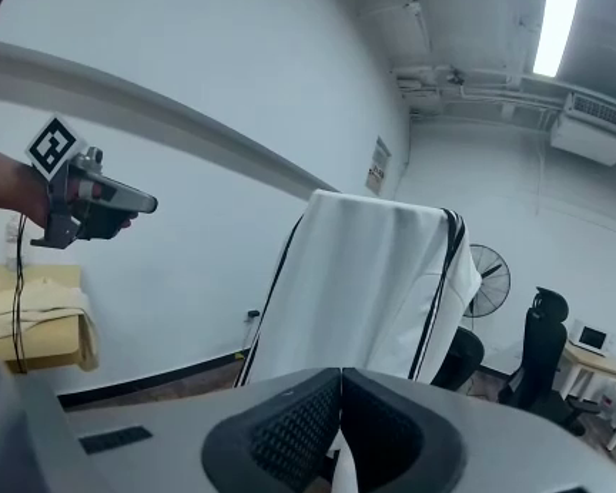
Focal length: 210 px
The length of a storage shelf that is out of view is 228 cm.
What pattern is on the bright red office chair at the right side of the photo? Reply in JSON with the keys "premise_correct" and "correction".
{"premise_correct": false, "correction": "The office chair at the right is black, not bright red."}

Pixel [408, 127] or pixel [217, 362]: which one is nearer the camera?
pixel [217, 362]

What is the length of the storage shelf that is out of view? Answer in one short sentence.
The storage shelf is 228 cm long.

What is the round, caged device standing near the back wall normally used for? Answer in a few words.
Moving air to cool a room

What's the z-distance of pixel [271, 329] from the camera (centimeters)? Leave out the unit.
40

Quick one: depth of the point at [368, 284] (centimeters)? Leave out the unit.
31

In this image, is pixel [441, 194] over 100 cm away from the camera?
Yes.

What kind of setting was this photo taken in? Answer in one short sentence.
It was taken indoors, in a room with plain pale walls.

